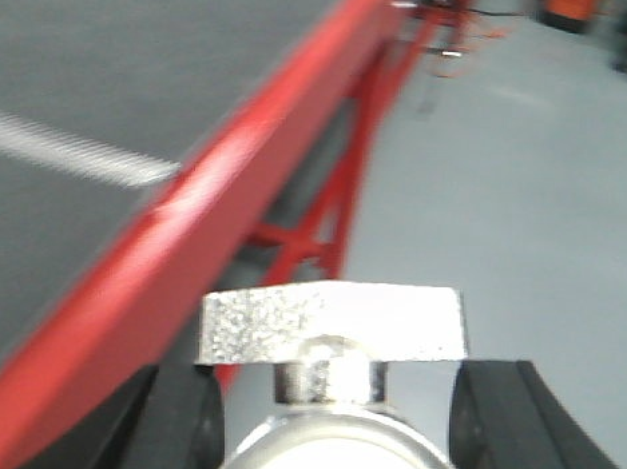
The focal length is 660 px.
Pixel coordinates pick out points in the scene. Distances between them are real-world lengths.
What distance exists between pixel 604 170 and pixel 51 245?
2.68 m

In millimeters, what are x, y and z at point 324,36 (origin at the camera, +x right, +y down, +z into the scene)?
(12, -223, 738)

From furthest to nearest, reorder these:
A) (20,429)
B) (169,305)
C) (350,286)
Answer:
(169,305), (20,429), (350,286)

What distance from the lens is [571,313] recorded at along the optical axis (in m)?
2.08

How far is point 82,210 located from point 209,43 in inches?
11.42

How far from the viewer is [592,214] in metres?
2.46

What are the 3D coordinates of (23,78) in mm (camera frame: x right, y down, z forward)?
(-253, -137, 582)

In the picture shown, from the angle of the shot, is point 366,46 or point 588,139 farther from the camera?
point 588,139

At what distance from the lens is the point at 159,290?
1.459 feet

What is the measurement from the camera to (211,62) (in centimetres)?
63.8

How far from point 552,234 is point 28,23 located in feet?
6.72

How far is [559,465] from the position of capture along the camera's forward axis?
3.40 inches

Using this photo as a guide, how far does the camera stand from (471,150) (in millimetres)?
2720

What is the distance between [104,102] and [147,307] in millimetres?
214

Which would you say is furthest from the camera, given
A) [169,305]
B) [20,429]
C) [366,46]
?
[366,46]

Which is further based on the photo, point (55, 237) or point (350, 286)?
point (55, 237)

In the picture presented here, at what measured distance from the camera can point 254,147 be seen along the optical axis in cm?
55.1

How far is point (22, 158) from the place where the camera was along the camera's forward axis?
19.19 inches

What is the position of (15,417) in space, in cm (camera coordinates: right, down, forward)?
(-14.7, 9.0, 33.4)

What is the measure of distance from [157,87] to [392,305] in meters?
0.52

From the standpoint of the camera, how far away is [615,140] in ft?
9.51

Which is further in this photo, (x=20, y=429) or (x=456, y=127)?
(x=456, y=127)

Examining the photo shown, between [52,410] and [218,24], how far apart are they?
0.48 metres
